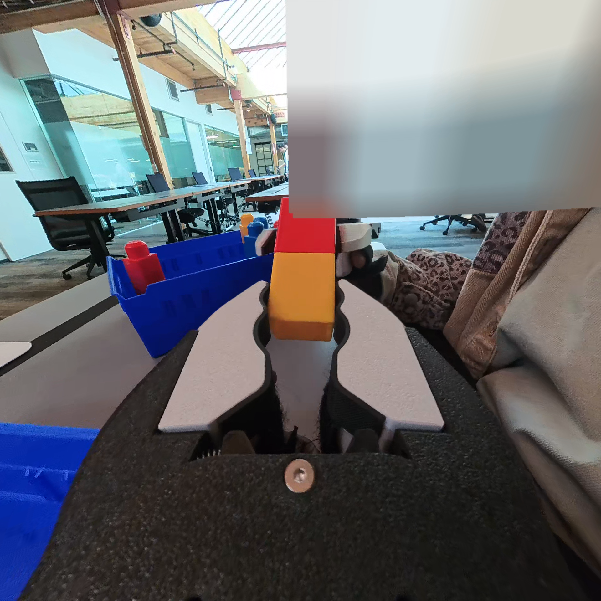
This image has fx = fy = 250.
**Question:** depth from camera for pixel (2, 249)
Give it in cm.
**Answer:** about 364.3 cm

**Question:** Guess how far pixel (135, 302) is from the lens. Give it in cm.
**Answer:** about 28.8 cm

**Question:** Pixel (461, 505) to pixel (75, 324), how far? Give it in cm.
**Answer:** about 56.9 cm

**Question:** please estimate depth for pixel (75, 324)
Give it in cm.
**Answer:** about 43.4 cm

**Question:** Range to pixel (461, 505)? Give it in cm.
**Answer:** about 4.5 cm

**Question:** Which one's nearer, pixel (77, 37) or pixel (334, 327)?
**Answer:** pixel (334, 327)

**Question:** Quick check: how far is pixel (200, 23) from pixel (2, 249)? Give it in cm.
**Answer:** about 516.4 cm

